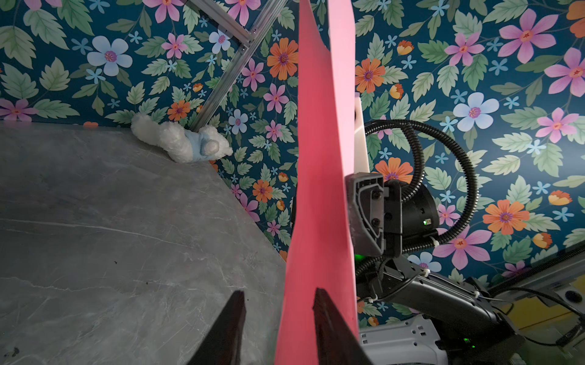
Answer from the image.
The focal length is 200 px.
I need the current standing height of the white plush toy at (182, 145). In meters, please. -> 0.138 meters
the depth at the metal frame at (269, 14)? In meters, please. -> 0.634 meters
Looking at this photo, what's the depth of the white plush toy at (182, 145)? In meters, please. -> 0.580 meters
